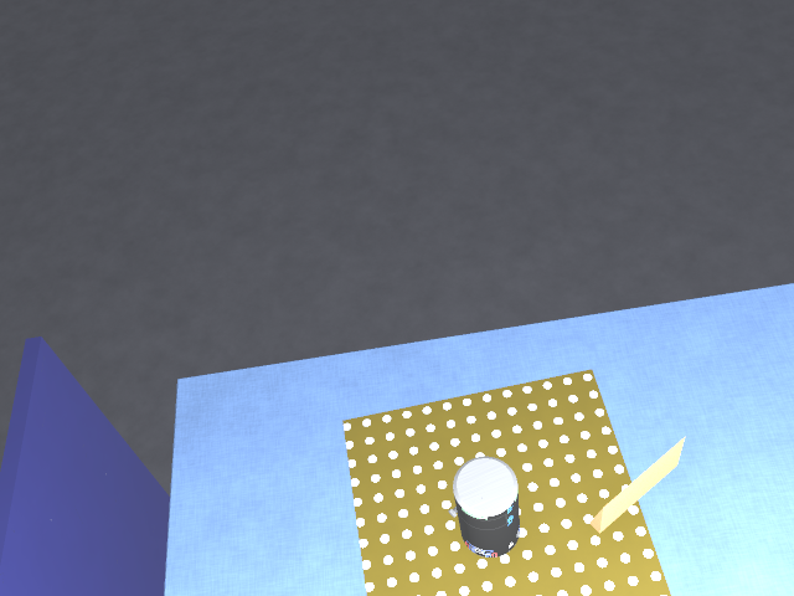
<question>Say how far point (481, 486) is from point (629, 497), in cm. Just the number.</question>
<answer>18</answer>
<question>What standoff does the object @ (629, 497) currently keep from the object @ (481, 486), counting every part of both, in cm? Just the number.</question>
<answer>8</answer>
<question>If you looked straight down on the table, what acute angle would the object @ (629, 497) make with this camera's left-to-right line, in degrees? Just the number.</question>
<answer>38</answer>
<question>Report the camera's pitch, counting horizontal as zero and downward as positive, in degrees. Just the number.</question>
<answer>53</answer>
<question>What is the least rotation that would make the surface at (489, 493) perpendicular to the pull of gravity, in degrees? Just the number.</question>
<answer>0</answer>
